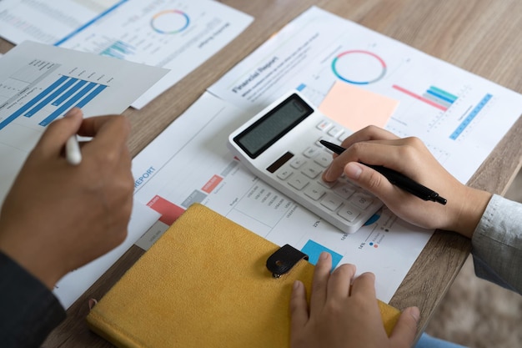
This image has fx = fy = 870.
- The black pen seen at <395, 179> — depth?
A) 1.08 m B) 0.53 m C) 0.37 m D) 0.75 m
- D)
- Checking: how far is the orange sticky note seen at <357, 107> from my camera right now?
A) 0.57 m B) 0.37 m C) 1.35 m D) 0.88 m
- D)
- What's the camera's distance to the white calculator?
A) 0.80 m B) 0.37 m C) 0.25 m D) 0.55 m
- A)
- What is the distance between the camera and the financial report document seen at <255, 200>?
A) 1.19 m B) 0.79 m
- B)
